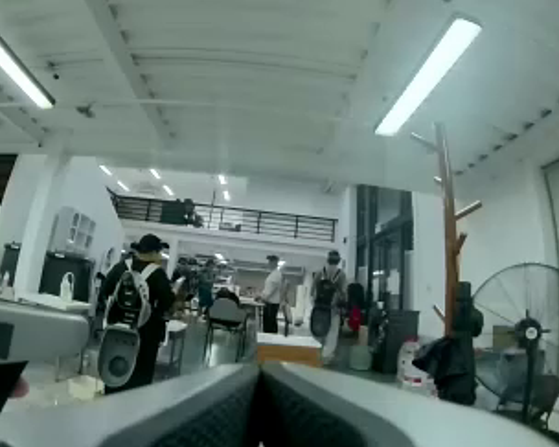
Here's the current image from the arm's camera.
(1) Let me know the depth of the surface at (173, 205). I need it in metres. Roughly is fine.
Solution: 6.0 m
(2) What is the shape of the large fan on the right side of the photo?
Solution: The fan is round.
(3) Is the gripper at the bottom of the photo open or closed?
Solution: It appears to be closed.
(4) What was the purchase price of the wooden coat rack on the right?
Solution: The photo cannot show its price.
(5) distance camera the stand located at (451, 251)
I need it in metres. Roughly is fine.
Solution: 0.7 m
